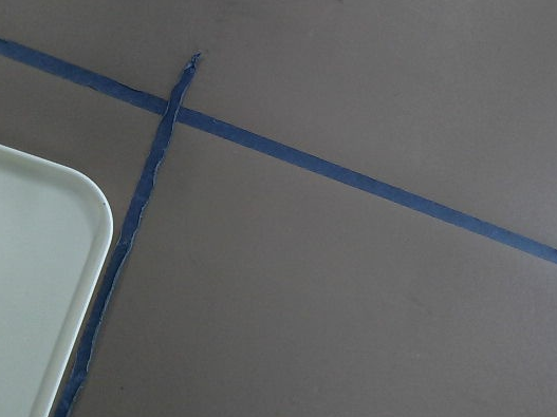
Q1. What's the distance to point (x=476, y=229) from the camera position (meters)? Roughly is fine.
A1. Approximately 0.34 m

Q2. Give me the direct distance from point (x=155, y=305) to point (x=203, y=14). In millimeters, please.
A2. Approximately 182 mm

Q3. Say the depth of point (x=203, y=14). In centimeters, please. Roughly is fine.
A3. Approximately 31 cm

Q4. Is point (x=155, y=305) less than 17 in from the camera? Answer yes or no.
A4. Yes

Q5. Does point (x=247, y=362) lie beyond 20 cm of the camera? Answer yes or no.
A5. Yes

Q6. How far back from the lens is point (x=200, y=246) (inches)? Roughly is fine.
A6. Approximately 12 in

